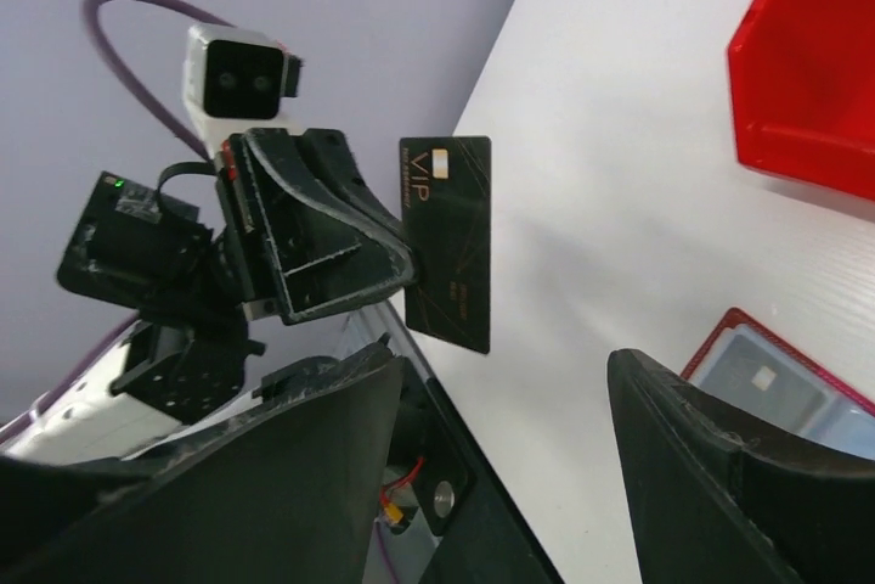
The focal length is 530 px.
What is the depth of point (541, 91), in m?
0.512
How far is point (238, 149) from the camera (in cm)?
26.2
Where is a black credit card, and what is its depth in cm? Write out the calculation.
Pixel: (445, 163)
Edge pixels: (445, 138), (445, 341)
Size in pixels = 341 - 138 = 203 px
True size: about 8.3 cm
Distance from the camera = focal length * true size / size in pixels = 530 * 8.3 / 203 = 21.7 cm
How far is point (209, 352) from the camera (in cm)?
33.7
